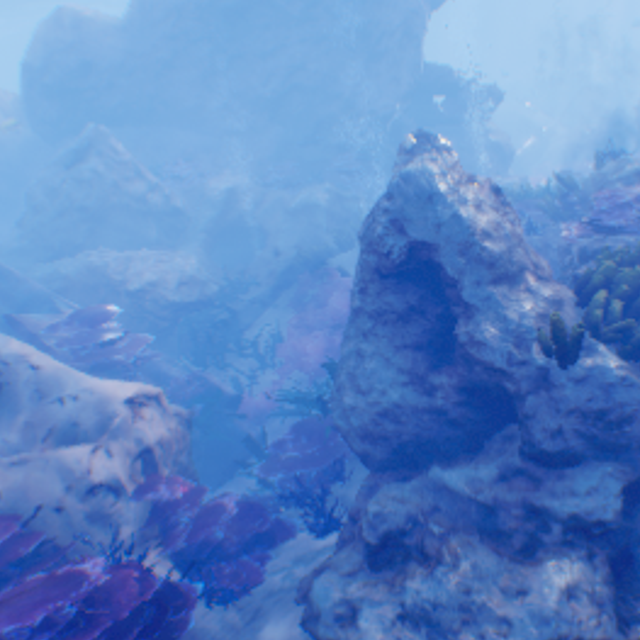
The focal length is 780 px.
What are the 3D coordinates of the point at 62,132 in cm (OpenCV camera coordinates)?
(-787, -593, 2604)

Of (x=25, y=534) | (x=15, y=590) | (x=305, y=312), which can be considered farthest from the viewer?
(x=305, y=312)

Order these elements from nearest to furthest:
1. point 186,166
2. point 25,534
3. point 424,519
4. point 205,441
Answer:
point 424,519, point 25,534, point 205,441, point 186,166

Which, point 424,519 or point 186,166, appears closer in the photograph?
point 424,519

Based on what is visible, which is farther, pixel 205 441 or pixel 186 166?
pixel 186 166

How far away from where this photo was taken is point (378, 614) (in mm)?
6276

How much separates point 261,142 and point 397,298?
1667 centimetres

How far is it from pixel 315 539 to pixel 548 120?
120 ft

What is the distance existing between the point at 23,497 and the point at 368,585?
388 cm

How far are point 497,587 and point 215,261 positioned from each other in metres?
17.7

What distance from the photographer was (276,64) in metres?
24.4

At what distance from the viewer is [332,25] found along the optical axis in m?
24.3

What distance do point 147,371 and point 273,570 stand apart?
756cm

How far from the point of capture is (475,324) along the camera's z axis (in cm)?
803

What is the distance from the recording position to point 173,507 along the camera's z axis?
9.11 meters

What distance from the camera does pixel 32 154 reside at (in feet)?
91.2

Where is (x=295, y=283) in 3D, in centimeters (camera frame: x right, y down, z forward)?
(-46, -93, 1999)

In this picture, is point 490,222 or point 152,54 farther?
point 152,54

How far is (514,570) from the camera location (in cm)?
640

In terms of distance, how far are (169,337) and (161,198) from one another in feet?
15.6

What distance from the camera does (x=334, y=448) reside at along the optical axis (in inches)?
445

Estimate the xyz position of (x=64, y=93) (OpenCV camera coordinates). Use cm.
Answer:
(-741, -681, 2472)

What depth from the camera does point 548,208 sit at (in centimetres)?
1450
